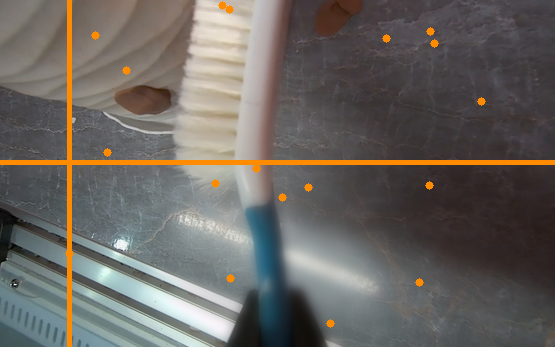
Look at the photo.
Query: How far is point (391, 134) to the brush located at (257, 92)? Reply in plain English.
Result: About 0.161 m, straight-line.
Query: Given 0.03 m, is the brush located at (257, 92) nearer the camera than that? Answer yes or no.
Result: No
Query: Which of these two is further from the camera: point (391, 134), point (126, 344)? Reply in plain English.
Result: point (126, 344)
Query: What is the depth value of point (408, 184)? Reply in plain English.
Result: The camera is 0.192 m from point (408, 184).
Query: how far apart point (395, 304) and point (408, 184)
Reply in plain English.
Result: About 0.093 m, straight-line.
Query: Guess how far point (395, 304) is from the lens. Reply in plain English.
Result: Close to 0.194 m.
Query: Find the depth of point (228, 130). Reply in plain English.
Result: The camera is 0.075 m from point (228, 130).
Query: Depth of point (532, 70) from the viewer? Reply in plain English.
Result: Maybe 0.177 m.
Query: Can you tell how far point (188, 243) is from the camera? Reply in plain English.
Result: 0.227 m.
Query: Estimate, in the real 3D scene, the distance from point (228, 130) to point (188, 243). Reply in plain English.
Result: They're about 0.185 m apart.
